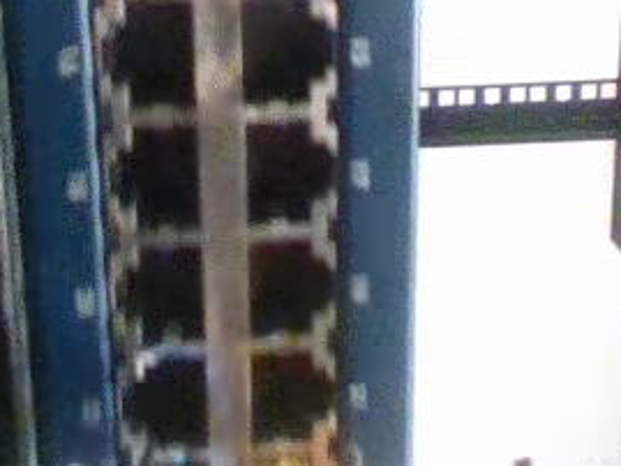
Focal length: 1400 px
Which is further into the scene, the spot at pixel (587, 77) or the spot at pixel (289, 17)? the spot at pixel (587, 77)
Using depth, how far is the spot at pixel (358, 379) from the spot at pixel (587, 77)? 82.2 cm
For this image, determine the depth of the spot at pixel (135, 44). 15.3 cm
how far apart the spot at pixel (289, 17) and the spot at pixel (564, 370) 337.1 cm
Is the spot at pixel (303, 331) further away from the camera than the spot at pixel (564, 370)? no
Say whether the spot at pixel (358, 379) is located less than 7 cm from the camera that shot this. no
